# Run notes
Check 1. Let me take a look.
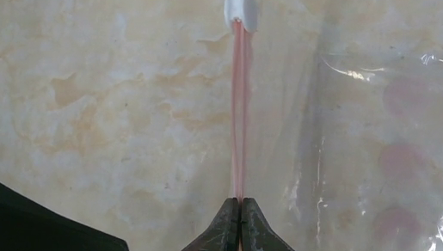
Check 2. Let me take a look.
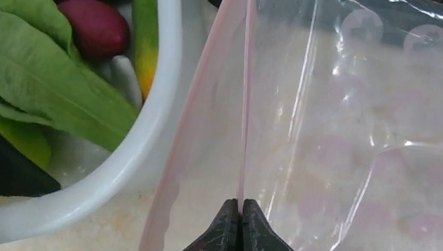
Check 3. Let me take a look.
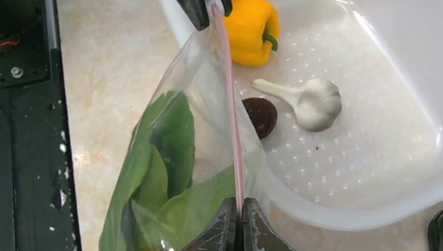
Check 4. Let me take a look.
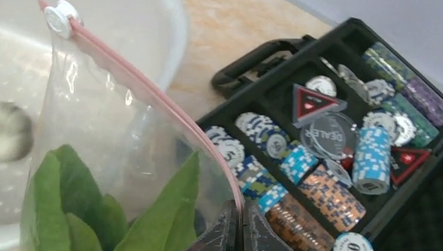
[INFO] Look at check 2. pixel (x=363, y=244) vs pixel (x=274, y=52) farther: pixel (x=274, y=52)
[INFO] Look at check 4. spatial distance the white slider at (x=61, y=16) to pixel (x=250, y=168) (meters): 0.240
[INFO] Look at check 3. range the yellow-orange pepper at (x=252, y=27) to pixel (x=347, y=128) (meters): 0.161
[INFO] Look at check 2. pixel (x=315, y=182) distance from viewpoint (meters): 0.295
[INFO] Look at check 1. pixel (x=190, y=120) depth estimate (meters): 0.285
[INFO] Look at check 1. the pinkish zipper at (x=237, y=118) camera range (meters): 0.268
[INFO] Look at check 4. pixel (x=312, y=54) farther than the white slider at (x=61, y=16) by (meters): 0.313
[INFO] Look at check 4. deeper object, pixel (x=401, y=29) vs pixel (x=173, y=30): pixel (x=401, y=29)
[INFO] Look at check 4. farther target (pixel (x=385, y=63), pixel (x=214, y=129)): pixel (x=385, y=63)
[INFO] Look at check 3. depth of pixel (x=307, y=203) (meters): 0.259
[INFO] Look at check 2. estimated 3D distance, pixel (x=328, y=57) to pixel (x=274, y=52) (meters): 0.049
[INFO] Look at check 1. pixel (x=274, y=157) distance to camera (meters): 0.253
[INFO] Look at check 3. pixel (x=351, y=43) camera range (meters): 0.486
